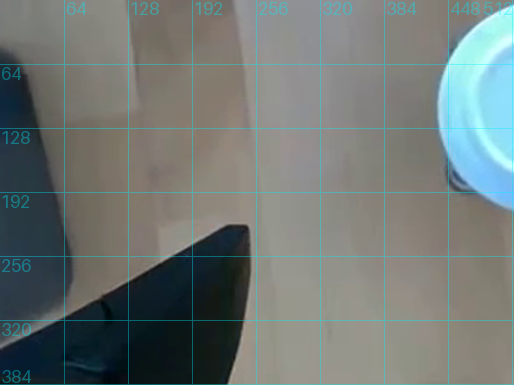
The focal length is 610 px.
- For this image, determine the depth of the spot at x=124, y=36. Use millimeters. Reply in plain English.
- From the lens, the spot at x=124, y=36 is about 264 millimetres away.
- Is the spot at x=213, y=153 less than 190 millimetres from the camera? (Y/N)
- N
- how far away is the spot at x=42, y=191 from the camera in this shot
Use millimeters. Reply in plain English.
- In this image, the depth of the spot at x=42, y=191 is roughly 272 millimetres.
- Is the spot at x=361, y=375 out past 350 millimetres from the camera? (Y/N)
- N
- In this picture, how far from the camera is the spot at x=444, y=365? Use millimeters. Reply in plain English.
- The spot at x=444, y=365 appears at a camera distance of 232 millimetres.
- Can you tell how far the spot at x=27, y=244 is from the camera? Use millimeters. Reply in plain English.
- The spot at x=27, y=244 lies at roughly 255 millimetres from the camera.
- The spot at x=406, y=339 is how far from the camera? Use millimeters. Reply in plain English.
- From the viewpoint of this photo, the spot at x=406, y=339 is 235 millimetres away.
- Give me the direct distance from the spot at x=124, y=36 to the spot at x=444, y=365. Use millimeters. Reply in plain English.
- The spot at x=124, y=36 and the spot at x=444, y=365 are 188 millimetres apart.
